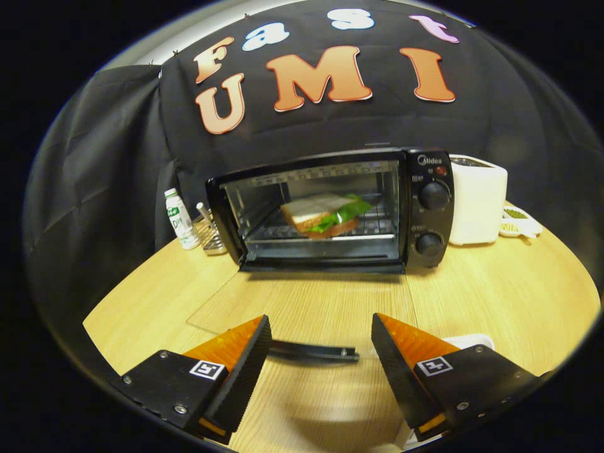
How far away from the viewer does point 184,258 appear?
45.0 cm

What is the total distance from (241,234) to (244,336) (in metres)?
0.207

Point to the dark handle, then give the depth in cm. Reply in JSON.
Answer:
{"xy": [312, 351], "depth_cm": 14.6}

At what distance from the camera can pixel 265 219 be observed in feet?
1.197

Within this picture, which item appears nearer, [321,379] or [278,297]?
[321,379]

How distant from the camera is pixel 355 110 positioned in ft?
1.760

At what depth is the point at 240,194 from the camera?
29.7 cm

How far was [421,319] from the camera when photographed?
0.171 metres

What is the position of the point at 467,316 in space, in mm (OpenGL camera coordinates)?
(178, -111, -147)

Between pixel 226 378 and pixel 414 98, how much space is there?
2.527 feet

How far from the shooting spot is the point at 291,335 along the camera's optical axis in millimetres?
199

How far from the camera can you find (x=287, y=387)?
13.4 centimetres

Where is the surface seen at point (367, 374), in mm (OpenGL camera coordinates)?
(56, -154, -132)

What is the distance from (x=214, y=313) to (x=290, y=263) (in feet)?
0.464

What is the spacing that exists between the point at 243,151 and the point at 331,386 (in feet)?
2.670

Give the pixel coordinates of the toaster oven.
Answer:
(331, 211)

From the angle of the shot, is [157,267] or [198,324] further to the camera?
[157,267]

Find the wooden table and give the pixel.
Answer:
(494,283)

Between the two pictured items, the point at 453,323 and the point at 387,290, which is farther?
the point at 387,290

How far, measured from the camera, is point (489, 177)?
207 mm
